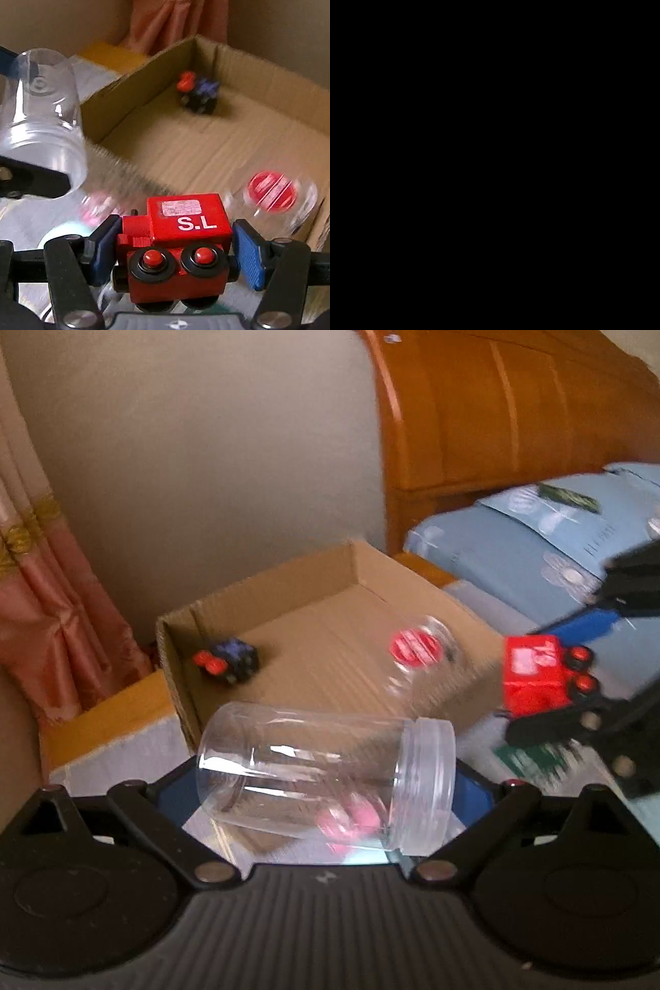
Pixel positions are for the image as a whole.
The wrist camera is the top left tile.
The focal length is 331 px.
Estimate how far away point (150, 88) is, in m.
0.407
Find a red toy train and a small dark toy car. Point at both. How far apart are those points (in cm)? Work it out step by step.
Red toy train: pixel (179, 254), depth ≈ 12.4 cm
Small dark toy car: pixel (199, 94), depth ≈ 39.3 cm
Offset in the image plane ≈ 10.8 cm
Depth offset = 39.3 − 12.4 = 26.9 cm
Distance = √(offset in the image plane² + depth offset²) = √(10.8² + 26.9²) = 29.0 cm
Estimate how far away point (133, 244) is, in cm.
12.7
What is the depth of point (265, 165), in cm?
36.3
